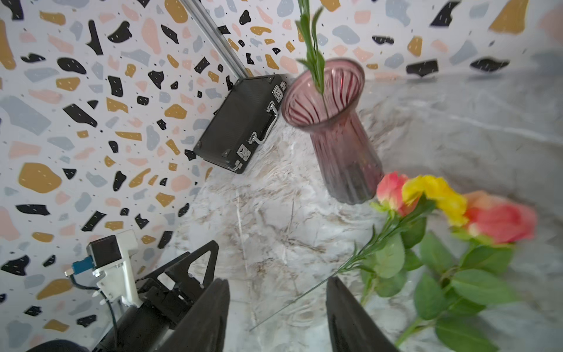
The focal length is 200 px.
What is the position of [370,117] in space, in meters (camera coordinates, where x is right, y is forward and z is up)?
(0.204, 0.433, 0.118)

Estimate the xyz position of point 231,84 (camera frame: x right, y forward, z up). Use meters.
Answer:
(-0.163, 0.703, 0.301)

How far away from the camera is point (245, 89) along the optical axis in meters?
0.640

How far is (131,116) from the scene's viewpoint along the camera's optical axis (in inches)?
20.38

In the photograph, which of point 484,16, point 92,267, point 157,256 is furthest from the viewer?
point 157,256

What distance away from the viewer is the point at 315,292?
329 mm

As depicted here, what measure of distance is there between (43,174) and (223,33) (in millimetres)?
562

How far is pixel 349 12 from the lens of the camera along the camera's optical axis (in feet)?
1.315

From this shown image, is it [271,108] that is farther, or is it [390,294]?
[271,108]

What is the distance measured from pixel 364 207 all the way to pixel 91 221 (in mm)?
649

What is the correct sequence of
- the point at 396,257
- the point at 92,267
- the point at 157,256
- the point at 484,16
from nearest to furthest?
1. the point at 92,267
2. the point at 396,257
3. the point at 484,16
4. the point at 157,256

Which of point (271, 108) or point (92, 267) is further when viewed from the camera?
point (271, 108)

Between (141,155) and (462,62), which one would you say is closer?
(462,62)

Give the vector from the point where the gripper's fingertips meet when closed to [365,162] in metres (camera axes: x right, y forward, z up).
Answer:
(0.128, 0.192, 0.067)

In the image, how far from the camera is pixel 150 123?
0.552 m

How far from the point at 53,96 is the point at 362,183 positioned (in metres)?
0.636

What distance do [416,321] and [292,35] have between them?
58.2 cm

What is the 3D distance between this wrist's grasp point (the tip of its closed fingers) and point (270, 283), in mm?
313

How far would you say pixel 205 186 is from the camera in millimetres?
617

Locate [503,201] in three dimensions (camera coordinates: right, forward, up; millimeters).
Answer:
(258, 225, -28)

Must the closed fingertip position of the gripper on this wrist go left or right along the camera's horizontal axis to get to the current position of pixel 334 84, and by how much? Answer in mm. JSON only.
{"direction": "right", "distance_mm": 71}

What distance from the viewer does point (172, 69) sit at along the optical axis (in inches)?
22.13

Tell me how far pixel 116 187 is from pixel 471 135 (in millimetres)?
778

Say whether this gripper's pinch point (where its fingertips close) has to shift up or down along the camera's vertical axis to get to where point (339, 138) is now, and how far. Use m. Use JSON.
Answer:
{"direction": "up", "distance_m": 0.093}

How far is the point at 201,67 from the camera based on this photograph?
617 millimetres

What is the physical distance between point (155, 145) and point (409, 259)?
0.645 m

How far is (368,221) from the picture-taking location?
338 mm
